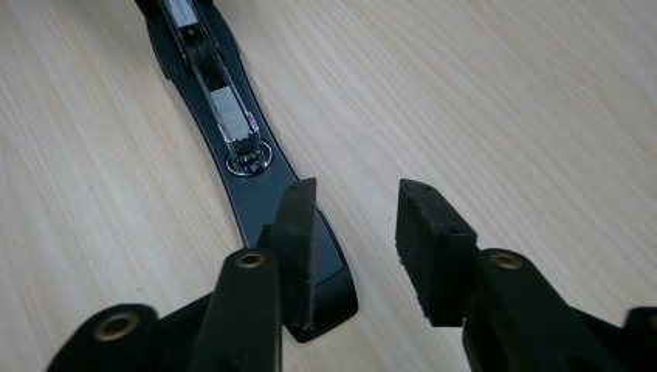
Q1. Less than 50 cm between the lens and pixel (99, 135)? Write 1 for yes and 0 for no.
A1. 1

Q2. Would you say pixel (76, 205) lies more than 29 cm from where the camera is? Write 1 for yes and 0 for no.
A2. 0

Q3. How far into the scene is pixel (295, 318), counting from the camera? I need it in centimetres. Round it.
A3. 8 cm

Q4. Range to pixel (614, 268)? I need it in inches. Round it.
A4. 9 in

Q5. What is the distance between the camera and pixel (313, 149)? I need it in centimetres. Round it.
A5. 23 cm

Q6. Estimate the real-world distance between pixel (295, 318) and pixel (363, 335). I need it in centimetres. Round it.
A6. 13 cm

